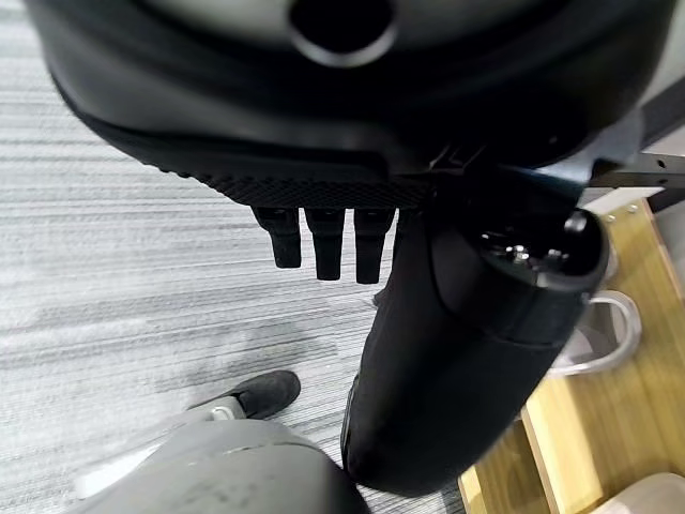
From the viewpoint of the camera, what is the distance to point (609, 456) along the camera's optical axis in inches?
14.64

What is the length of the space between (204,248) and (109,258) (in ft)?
0.47

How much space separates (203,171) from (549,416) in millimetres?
428

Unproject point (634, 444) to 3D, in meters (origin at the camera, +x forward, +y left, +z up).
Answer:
(0.384, -0.329, -0.210)

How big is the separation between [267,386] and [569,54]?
54.2cm

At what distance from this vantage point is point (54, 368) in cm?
47.8

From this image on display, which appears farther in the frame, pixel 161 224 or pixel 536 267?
pixel 161 224

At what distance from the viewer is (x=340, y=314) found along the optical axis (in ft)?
2.01

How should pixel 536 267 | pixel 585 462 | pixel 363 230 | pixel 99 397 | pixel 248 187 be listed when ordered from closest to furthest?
pixel 536 267 → pixel 248 187 → pixel 363 230 → pixel 585 462 → pixel 99 397

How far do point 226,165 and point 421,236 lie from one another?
39 millimetres

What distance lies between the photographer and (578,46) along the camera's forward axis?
42mm

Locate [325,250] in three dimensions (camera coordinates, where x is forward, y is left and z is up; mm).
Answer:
(148, 15, 9)

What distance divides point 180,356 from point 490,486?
0.55 metres

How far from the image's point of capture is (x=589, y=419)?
37.6 cm

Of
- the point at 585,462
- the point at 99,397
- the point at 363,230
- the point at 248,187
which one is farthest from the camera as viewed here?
the point at 99,397

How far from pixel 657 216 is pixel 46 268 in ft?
2.87

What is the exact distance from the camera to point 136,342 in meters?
0.51

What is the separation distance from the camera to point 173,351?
1.717ft

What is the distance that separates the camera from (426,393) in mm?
65

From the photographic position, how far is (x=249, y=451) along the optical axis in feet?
0.34

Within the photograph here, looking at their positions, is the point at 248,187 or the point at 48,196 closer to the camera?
the point at 248,187

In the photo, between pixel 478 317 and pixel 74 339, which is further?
pixel 74 339

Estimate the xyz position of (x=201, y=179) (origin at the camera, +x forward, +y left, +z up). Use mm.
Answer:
(69, 33, 19)
